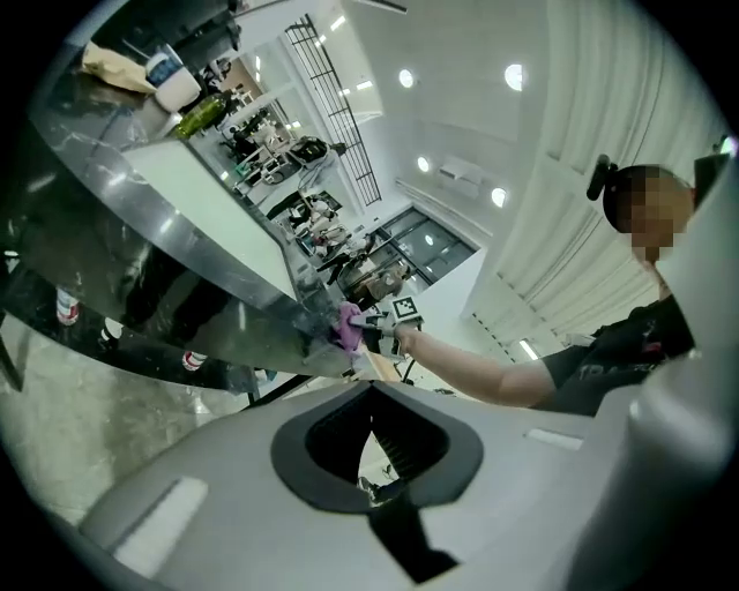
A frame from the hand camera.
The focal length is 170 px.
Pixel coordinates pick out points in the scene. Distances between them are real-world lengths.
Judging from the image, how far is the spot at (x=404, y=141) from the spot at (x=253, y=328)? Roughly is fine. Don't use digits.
twenty-three feet
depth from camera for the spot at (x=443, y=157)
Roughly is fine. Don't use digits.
fourteen feet
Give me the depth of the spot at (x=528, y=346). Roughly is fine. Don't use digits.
seven feet
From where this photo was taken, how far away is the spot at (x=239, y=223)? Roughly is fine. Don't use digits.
one foot
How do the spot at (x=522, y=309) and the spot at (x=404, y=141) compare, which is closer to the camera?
the spot at (x=522, y=309)
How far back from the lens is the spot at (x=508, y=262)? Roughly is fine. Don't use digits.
seven feet
